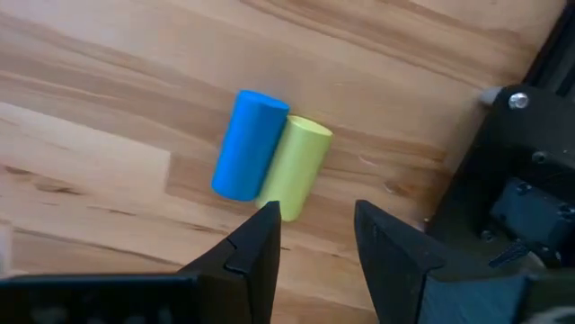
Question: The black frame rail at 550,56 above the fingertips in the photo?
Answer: Yes.

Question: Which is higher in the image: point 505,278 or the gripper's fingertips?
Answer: The gripper's fingertips.

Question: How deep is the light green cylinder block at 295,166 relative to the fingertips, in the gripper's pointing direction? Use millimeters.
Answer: Around 62 millimeters.

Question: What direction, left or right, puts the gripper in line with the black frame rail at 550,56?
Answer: Right.

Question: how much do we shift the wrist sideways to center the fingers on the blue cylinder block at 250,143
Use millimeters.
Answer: Left 35 millimeters.

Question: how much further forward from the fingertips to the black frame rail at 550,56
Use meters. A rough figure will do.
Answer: Around 0.08 meters.

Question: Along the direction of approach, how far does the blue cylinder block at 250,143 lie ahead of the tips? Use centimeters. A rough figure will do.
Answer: Around 6 centimeters.

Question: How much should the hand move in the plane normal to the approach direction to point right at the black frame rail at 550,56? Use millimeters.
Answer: Right 138 millimeters / up 55 millimeters.

